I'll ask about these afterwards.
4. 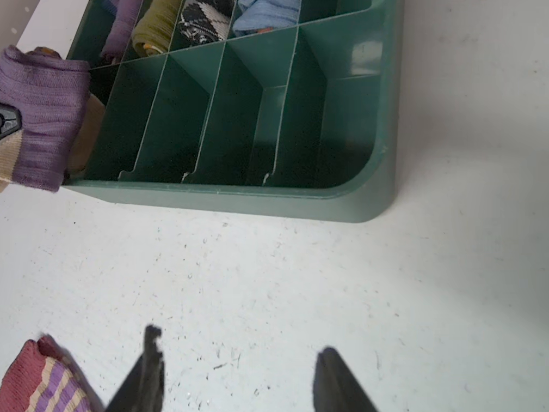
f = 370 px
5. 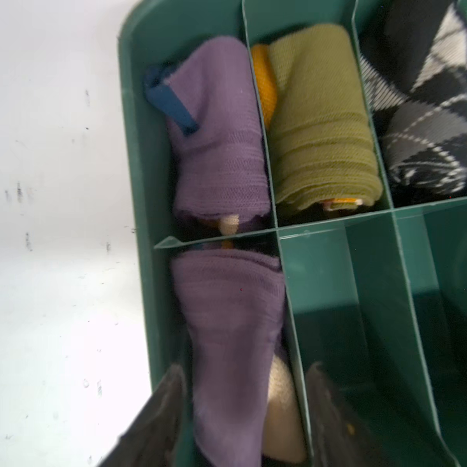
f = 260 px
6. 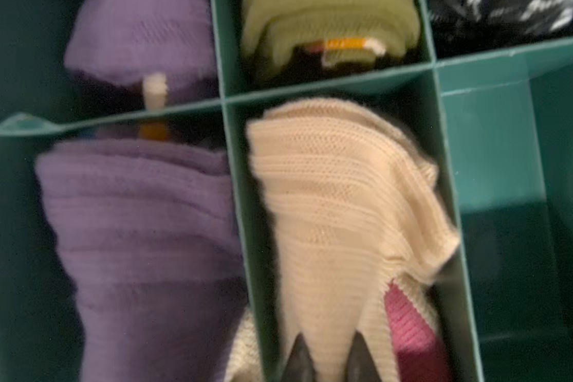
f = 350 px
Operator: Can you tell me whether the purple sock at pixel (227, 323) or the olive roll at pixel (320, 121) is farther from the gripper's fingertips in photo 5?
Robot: the olive roll
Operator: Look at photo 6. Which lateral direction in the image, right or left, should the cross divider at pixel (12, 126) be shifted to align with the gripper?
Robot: right
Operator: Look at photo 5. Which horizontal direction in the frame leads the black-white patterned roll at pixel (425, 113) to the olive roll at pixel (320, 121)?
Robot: left
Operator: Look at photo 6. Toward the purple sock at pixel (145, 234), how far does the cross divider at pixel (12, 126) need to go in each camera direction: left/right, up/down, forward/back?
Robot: right: 0.035 metres / down: 0.025 metres / back: 0.001 metres
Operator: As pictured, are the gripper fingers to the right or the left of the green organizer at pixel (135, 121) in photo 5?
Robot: right
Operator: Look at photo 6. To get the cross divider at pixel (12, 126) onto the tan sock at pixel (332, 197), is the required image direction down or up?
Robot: down
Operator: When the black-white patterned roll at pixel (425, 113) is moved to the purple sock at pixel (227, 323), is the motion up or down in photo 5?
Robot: down
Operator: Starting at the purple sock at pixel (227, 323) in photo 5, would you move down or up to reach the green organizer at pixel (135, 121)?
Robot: up
